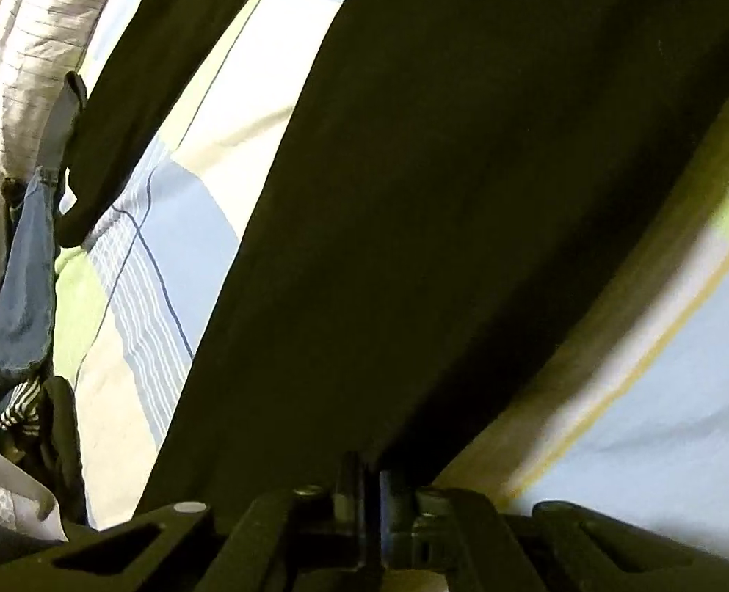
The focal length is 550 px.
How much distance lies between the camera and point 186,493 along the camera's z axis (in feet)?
1.009

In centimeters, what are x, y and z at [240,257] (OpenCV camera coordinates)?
(-6.8, -2.2, 29.7)

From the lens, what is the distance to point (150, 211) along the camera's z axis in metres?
0.406

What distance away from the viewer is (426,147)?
0.702 feet

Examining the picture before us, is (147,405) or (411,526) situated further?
(147,405)

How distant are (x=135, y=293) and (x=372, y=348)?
261 mm

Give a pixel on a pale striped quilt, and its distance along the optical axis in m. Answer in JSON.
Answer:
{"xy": [6, 158], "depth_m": 0.639}

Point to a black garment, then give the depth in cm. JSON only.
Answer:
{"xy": [454, 195], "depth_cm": 20.3}

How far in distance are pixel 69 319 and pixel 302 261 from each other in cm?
38.9

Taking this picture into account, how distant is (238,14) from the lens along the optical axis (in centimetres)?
36.0

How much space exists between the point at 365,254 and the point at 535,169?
0.268 feet

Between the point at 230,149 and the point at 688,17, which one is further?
the point at 230,149

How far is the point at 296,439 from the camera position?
24.4 cm

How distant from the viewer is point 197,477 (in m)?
0.302

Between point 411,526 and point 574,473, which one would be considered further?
point 574,473

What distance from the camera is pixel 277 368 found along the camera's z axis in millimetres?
262

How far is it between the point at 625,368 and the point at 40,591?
6.35 inches

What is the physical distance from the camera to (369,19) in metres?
0.251

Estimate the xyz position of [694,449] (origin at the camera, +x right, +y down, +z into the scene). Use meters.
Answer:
(0.098, 0.043, 0.136)
